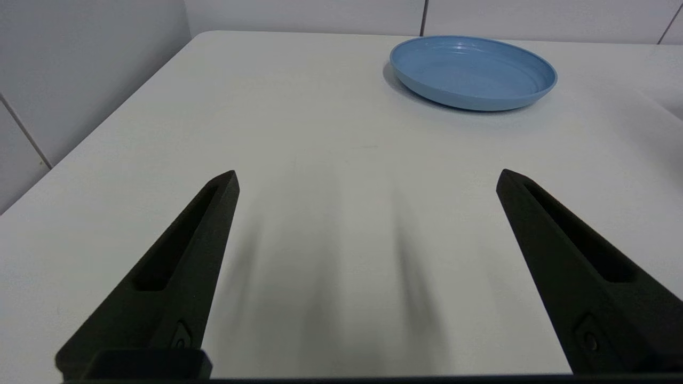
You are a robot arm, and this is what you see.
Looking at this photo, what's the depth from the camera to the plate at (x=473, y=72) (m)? Approximately 0.458 m.
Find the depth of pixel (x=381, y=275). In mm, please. Approximately 218 mm.
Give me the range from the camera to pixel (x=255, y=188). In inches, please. Approximately 10.9 in.
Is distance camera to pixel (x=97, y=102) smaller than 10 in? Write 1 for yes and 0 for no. 0
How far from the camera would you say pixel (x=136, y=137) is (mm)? Approximately 330 mm.
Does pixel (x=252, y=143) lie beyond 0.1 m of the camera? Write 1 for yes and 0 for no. 1
